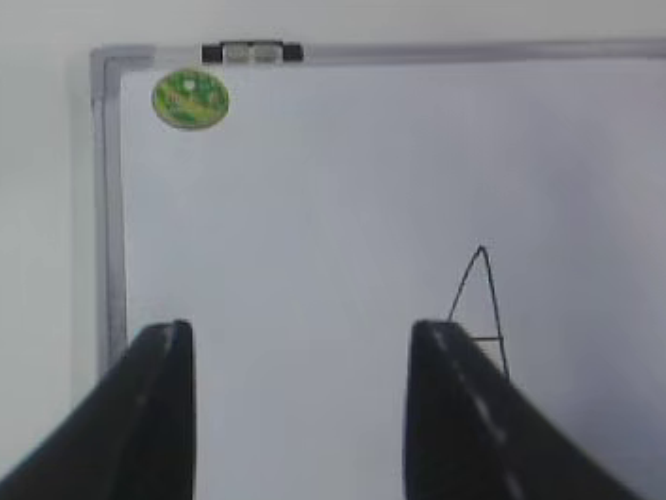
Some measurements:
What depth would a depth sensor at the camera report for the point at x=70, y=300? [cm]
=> Around 57.5 cm.
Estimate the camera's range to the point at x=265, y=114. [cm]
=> It's roughly 66.7 cm from the lens.
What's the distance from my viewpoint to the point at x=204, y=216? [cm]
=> Somewhere near 61.7 cm.
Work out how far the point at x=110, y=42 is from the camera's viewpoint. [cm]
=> Its depth is about 67.8 cm.
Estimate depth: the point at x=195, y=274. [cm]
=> Its depth is about 59.5 cm.
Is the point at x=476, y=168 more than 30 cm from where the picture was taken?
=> yes
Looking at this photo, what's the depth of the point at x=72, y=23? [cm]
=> Approximately 68.1 cm.
